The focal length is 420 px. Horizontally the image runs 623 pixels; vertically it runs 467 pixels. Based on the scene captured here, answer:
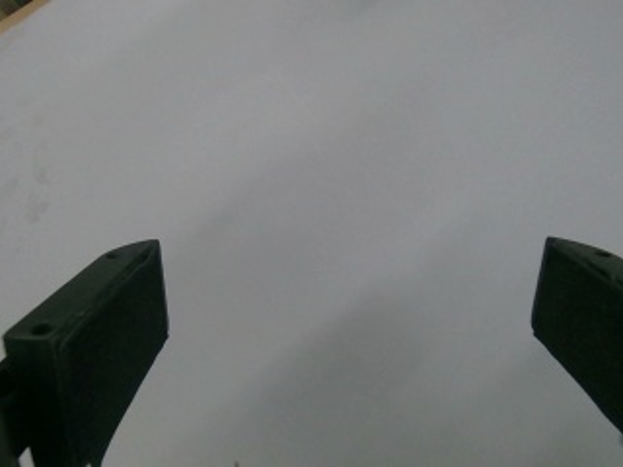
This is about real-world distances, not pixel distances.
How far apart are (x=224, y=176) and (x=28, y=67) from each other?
0.19 meters

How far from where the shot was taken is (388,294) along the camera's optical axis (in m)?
0.15

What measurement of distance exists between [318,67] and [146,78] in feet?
0.33

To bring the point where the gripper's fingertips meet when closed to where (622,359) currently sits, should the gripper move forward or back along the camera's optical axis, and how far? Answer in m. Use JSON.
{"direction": "back", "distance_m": 0.041}

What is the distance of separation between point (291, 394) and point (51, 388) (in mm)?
91

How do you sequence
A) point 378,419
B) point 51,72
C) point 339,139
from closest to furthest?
point 378,419, point 339,139, point 51,72

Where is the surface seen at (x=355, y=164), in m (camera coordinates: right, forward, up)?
(0.018, 0.176, 0.029)

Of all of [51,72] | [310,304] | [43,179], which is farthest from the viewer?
[51,72]

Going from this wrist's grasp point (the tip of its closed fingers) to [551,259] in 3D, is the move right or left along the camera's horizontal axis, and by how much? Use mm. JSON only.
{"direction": "right", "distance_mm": 43}

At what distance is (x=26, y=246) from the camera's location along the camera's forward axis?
0.652ft

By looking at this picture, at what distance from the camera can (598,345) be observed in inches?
3.07

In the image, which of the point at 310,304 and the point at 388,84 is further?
the point at 388,84

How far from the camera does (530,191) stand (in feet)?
0.50

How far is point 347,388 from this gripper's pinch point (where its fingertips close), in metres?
0.05

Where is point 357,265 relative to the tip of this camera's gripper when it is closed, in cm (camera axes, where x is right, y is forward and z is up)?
(0.9, 4.2, -0.4)

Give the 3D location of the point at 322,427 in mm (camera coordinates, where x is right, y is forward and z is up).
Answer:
(3, 133, -61)

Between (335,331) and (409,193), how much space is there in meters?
0.06

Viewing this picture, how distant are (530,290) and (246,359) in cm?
9.8

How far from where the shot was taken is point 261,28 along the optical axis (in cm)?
23.0

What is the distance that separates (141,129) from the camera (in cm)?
21.7

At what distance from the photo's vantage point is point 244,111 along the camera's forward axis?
20.5 centimetres

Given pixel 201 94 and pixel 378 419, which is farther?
pixel 201 94

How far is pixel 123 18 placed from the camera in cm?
26.8

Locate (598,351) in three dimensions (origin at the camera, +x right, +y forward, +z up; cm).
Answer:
(5.3, 7.8, -2.2)

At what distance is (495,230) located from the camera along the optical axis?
0.15 meters

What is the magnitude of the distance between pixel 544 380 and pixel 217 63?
207 mm

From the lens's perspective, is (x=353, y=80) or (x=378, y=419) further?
(x=353, y=80)
